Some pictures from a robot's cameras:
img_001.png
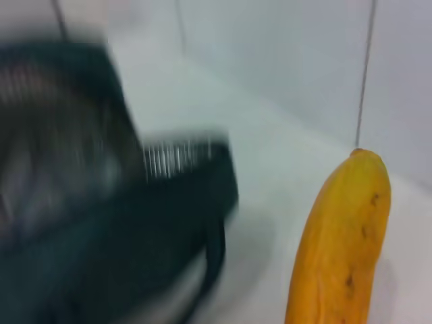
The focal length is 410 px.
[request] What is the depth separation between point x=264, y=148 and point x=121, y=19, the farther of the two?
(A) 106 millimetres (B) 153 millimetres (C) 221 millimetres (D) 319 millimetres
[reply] (D)
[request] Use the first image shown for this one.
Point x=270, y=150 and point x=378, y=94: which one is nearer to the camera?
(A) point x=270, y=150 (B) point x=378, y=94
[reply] (B)
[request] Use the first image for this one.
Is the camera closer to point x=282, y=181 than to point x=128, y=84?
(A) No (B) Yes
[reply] (B)
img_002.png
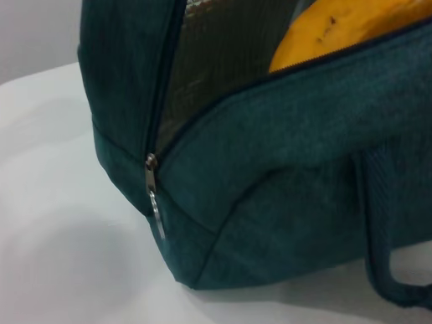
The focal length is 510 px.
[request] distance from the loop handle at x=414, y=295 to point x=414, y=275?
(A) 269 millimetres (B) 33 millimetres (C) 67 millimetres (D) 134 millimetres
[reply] (C)
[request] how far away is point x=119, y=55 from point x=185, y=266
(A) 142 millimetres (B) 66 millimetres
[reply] (A)
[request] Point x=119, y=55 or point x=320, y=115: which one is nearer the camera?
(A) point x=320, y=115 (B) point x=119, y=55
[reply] (A)
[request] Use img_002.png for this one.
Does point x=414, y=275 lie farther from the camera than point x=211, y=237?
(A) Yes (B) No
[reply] (A)
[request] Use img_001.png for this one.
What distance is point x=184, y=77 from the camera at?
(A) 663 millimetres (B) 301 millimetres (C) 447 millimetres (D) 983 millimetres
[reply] (A)
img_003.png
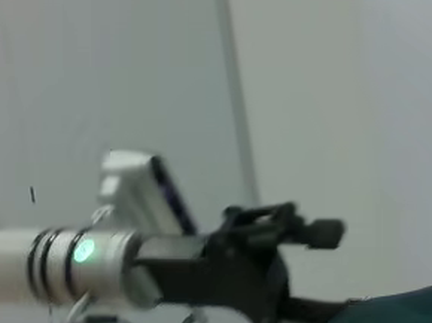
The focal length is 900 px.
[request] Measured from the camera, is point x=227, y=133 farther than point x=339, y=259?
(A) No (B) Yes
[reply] (B)
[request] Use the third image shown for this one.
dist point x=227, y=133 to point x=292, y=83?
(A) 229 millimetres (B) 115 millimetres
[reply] (A)
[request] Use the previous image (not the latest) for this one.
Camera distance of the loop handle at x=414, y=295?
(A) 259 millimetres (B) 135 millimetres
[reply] (A)
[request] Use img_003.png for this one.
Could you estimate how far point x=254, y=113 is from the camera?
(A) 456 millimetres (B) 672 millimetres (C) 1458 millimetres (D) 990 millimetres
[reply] (C)
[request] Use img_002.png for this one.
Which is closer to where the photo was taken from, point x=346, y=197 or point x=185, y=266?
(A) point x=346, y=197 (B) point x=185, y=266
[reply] (A)
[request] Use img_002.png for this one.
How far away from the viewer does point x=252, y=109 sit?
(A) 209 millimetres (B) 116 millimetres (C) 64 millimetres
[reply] (A)
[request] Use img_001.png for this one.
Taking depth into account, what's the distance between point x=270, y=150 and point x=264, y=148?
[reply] 9 millimetres
